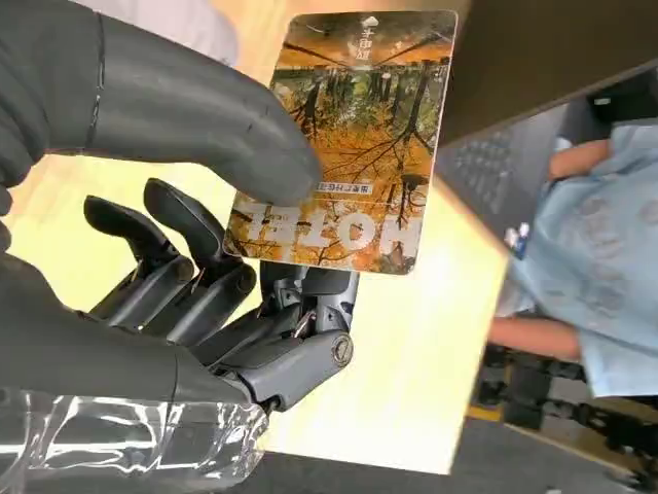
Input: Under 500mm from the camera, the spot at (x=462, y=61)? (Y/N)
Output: Y
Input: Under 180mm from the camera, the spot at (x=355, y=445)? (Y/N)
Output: N
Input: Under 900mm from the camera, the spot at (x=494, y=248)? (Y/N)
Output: Y
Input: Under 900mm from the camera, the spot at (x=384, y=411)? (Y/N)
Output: Y
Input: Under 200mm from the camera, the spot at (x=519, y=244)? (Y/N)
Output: N
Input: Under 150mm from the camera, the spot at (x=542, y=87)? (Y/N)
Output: N
